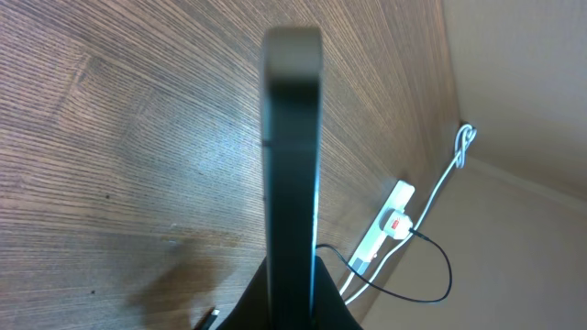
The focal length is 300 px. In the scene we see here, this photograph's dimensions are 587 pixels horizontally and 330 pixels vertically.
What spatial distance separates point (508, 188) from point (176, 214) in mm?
899

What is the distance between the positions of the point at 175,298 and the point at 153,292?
0.029 m

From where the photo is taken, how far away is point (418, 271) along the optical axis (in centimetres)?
88.1

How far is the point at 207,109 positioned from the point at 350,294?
2.009ft

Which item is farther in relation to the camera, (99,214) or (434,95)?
(434,95)

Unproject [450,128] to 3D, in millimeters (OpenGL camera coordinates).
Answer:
(367, 88, -692)

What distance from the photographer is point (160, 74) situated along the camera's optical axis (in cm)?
18.5

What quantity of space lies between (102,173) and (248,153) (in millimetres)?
115

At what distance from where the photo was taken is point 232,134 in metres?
0.245

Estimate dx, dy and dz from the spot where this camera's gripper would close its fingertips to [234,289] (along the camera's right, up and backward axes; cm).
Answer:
(-6.8, -10.9, -24.8)

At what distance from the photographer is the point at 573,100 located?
1.464 feet

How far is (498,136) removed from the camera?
0.680m

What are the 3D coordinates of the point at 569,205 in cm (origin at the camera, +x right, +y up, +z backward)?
(69.3, -10.0, -74.0)

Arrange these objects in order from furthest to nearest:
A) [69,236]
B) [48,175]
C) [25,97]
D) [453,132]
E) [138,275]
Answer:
[453,132] → [138,275] → [69,236] → [48,175] → [25,97]

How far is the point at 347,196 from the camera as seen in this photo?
45.1 centimetres

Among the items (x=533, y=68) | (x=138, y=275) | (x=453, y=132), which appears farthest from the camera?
(x=453, y=132)

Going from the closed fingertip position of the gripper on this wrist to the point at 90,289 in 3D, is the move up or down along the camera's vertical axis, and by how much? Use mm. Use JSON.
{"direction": "down", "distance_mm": 56}

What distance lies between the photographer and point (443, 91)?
547 mm

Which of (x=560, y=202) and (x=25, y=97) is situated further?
(x=560, y=202)

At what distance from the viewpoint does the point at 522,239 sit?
0.772 m

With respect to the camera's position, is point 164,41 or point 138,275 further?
point 138,275

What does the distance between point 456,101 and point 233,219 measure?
56.5cm

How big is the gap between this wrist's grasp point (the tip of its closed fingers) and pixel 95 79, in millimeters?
150

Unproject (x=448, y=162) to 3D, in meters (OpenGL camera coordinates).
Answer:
(0.424, 0.010, -0.815)

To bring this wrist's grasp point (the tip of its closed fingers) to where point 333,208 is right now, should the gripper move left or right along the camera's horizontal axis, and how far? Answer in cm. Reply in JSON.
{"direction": "right", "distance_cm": 5.9}

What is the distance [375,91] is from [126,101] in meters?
0.292

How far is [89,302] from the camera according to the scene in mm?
218
